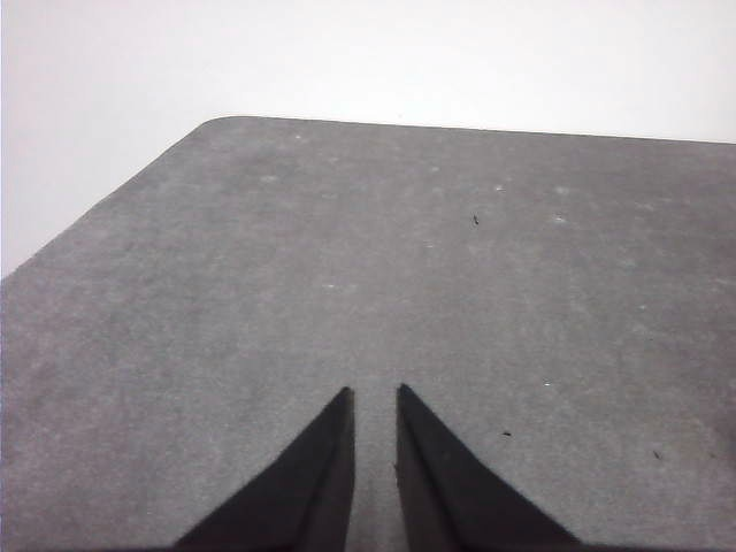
Q: How far from the camera would you say the spot at pixel (650, 246) is (cm)? Tell me briefly.
A: It's about 44.6 cm away.
Q: Which one is more distant from the lens: the spot at pixel (329, 217) or the spot at pixel (391, 327)? Tell me briefly.
A: The spot at pixel (329, 217) lies farther out.
Q: Is the spot at pixel (367, 205) located more distant from the camera compared to the spot at pixel (7, 504)?
A: yes
Q: depth from camera for the spot at pixel (703, 355)
(in cm) Tell me briefly.
A: 32.6 cm or so.
